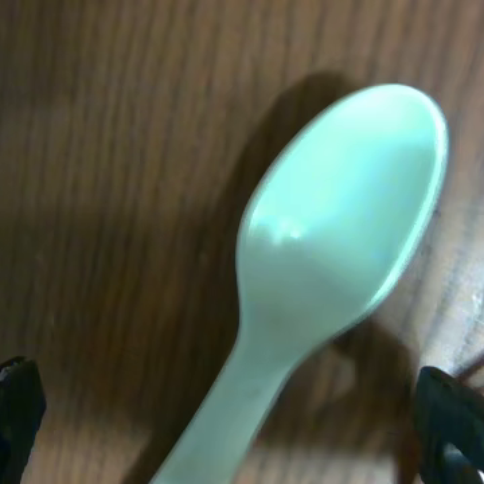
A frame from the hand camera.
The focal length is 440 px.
How should I move, left or right, to get my gripper in line with the green spoon? Reply in plain English.
Answer: The green spoon lies to the gripper's right.
Should the gripper go up or down in the onboard camera view so it's aimed squarely at the green spoon? Reply in plain English.
Answer: In the wrist camera frame, the gripper points at the green spoon by going up.
How far forward along the tool axis does the green spoon sit relative to the gripper's fingertips? Reply in plain English.
Answer: Along the gripper's pointing direction, the green spoon lies ahead of the fingertips by 0.6 inches.
